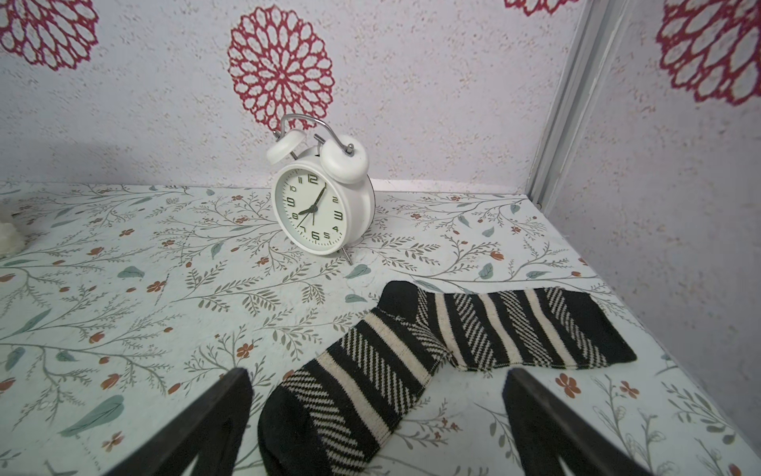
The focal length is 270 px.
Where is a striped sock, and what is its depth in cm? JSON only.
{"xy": [334, 412], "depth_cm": 18.3}
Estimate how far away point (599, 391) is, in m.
0.206
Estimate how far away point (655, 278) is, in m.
0.301
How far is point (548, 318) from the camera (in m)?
0.252
